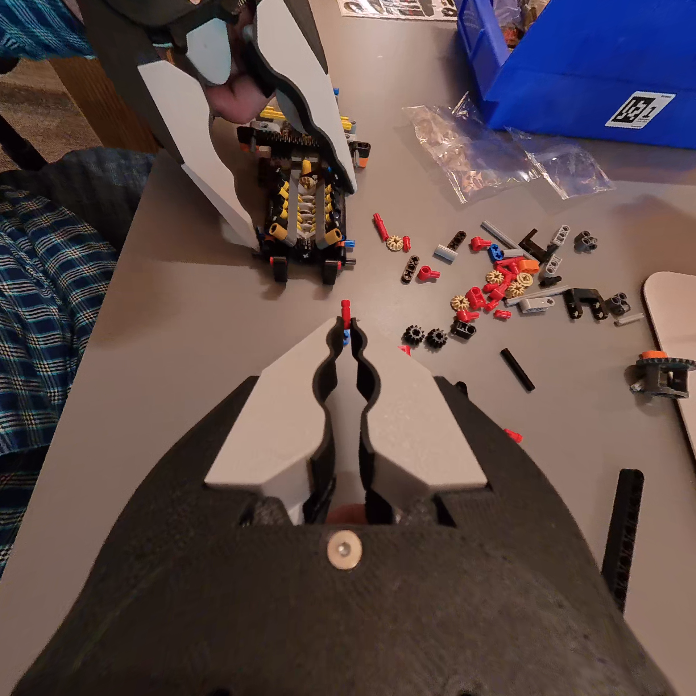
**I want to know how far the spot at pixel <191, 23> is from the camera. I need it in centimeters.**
14.4 cm

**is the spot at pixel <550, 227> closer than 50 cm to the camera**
yes

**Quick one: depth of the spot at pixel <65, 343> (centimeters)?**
21.1 cm

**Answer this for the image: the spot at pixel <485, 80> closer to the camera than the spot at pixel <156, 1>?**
no

